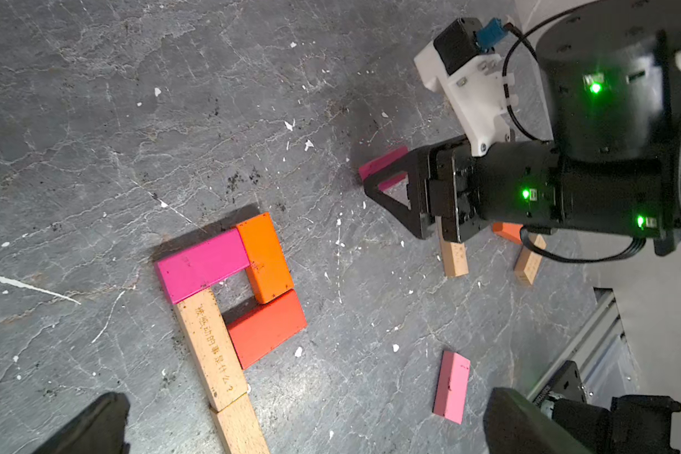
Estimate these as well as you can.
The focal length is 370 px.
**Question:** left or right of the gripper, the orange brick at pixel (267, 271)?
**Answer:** The orange brick at pixel (267, 271)? left.

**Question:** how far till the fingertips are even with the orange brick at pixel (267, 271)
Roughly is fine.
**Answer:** Estimated 0.17 meters.

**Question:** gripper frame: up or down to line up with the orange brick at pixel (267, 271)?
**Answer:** Shift down.

